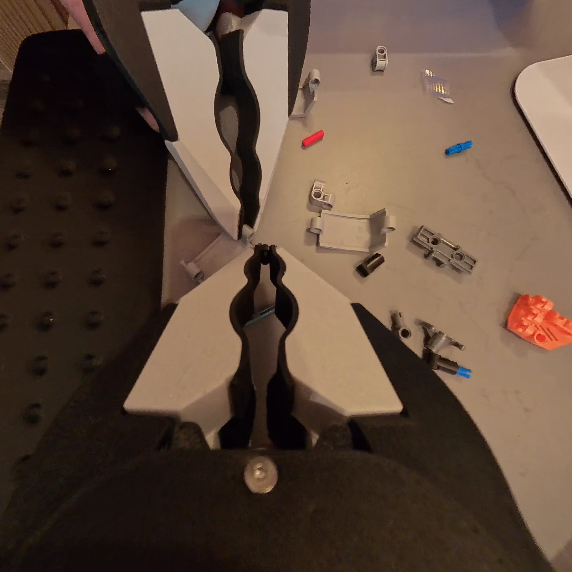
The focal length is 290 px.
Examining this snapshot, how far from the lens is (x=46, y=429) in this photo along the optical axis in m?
0.125

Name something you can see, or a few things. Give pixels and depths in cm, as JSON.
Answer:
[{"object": "white tray", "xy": [570, 137], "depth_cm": 20.7}, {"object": "grey table", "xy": [403, 174], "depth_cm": 19.5}, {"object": "red pin", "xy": [313, 138], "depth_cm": 18.9}, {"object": "dark grey plate", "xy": [444, 254], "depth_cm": 17.7}, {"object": "panel", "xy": [207, 256], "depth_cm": 17.1}, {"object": "black studded mat", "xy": [52, 230], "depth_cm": 14.4}]

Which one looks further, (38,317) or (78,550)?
(38,317)

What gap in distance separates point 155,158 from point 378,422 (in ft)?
0.581

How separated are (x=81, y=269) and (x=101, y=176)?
0.055m

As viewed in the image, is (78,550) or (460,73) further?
(460,73)

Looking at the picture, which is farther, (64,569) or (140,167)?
(140,167)

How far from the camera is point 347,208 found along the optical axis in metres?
0.186

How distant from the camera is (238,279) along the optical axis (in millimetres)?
105

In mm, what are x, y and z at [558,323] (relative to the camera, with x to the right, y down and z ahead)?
(150, 20, 174)

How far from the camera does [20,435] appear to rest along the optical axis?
124 millimetres

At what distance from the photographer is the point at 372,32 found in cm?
21.8

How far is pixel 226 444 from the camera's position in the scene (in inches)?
5.86

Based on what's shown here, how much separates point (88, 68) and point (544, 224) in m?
0.305

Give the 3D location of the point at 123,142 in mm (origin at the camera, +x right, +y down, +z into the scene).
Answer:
(-97, -85, 159)

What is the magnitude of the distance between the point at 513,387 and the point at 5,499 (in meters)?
0.255

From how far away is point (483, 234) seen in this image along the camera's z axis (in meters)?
0.190

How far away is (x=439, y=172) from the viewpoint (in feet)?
0.647
